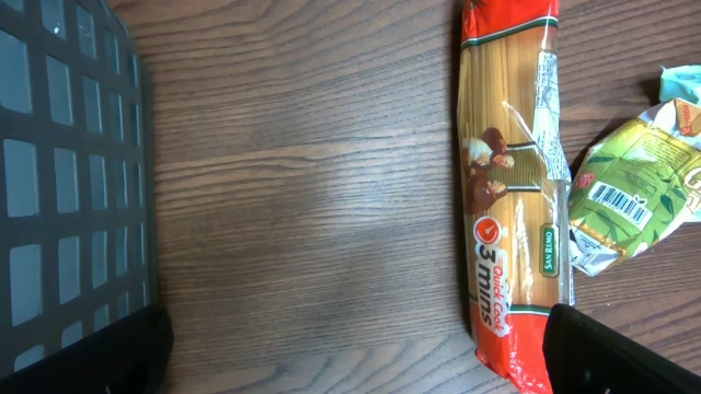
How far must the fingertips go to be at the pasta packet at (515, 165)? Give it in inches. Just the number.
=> 6.8
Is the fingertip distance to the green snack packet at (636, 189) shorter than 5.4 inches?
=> No
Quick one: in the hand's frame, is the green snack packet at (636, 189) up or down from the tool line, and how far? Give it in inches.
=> 1.1 down
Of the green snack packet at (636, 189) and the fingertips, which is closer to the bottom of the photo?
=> The fingertips
